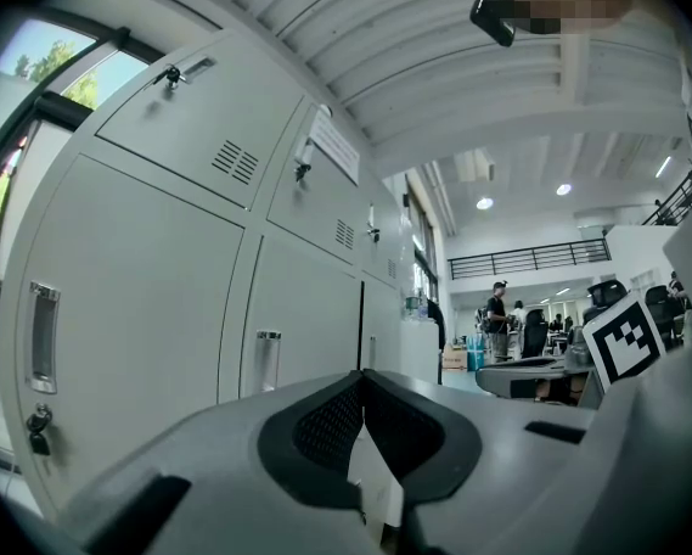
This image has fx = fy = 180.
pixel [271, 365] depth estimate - 261 millimetres
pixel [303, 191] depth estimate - 365 millimetres
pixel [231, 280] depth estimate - 236 millimetres
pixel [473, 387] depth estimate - 2258 millimetres
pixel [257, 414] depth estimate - 60 millimetres
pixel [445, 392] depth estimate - 73 millimetres
